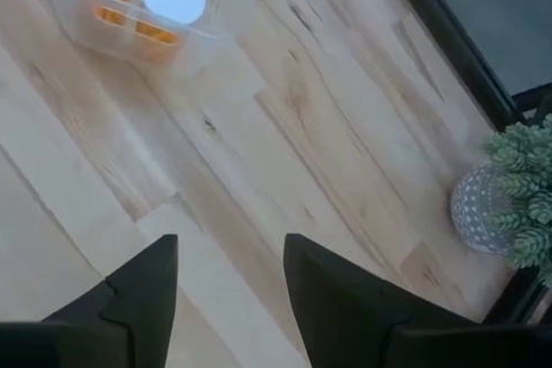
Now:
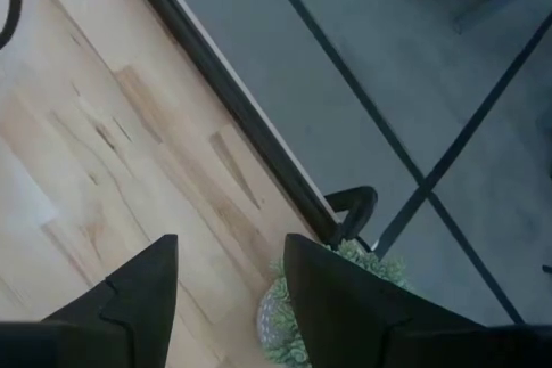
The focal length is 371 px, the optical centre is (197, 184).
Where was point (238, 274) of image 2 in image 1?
[427, 161]
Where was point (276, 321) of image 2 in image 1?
[503, 189]
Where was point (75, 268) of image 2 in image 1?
[283, 136]
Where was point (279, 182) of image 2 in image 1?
[460, 76]
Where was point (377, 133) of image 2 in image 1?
hidden
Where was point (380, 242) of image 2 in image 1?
hidden
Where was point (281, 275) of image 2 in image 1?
[500, 146]
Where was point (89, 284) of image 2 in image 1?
[298, 154]
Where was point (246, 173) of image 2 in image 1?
[428, 64]
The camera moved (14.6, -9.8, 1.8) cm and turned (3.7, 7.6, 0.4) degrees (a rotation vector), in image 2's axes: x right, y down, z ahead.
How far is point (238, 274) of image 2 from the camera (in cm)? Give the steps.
Same point in image 1: (427, 161)
Lens distortion: small
Without the rotation = (427, 161) rotated by (-3.7, -7.6, -0.4) degrees = (363, 184)
Shift in x = 363 - 238 = 125 px
Pixels from centre = 363 - 197 = 166 px
Depth = (focal length * move right - pixels from centre * move ahead) / shift = (371 * 14.6 - 166 * 1.8) / 125 = (5416.6 - 298.8) / 125 = 5117.8 / 125 = 40.9 cm
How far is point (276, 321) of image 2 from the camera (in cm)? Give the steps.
Same point in image 1: (503, 189)
Lens distortion: small
Without the rotation = (503, 189) rotated by (-3.7, -7.6, -0.4) degrees = (429, 210)
Shift in x = 429 - 276 = 153 px
Pixels from centre = 429 - 197 = 232 px
Depth = (focal length * move right - pixels from centre * move ahead) / shift = (371 * 14.6 - 232 * 1.8) / 153 = (5416.6 - 417.6) / 153 = 4999 / 153 = 32.7 cm
